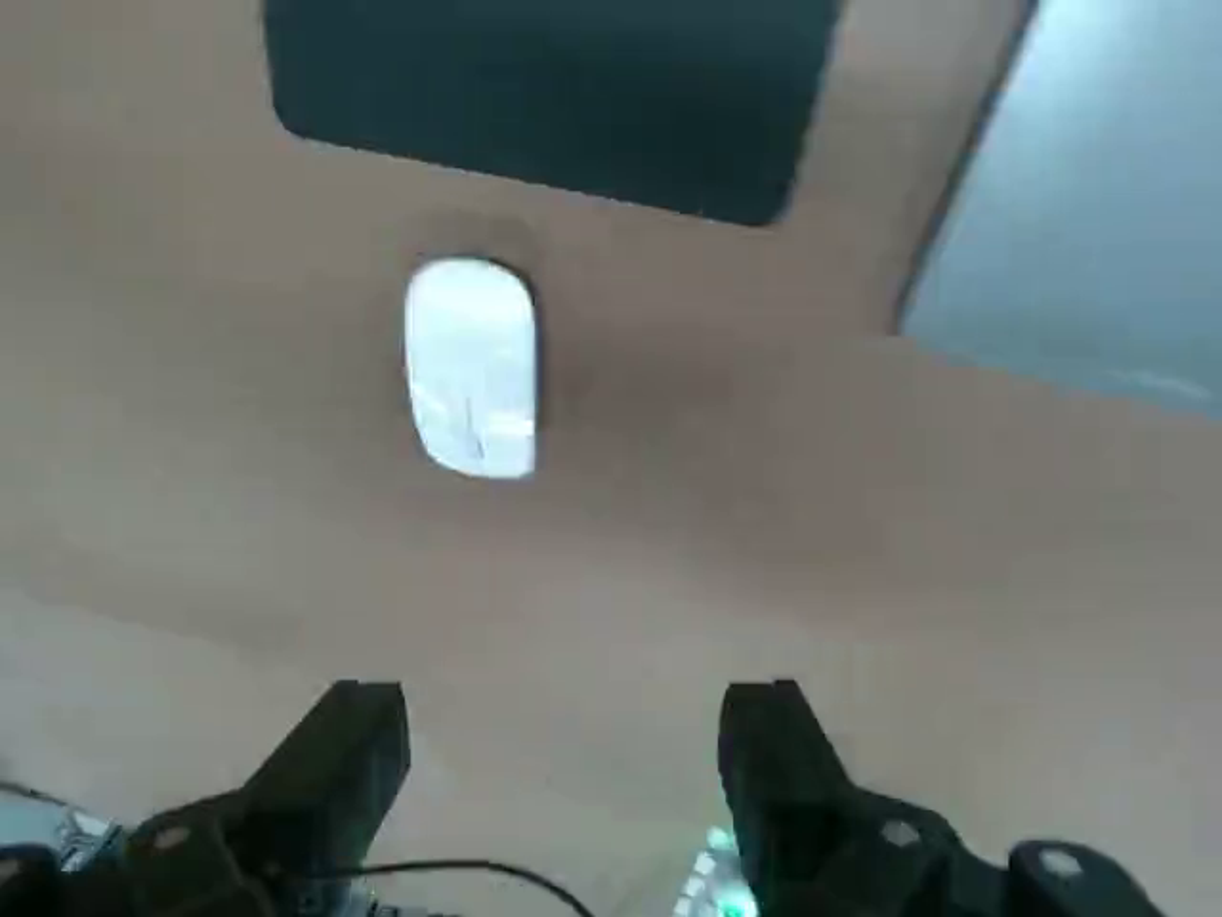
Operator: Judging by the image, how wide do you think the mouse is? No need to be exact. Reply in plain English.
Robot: Edge to edge, the mouse spans 6 centimetres.
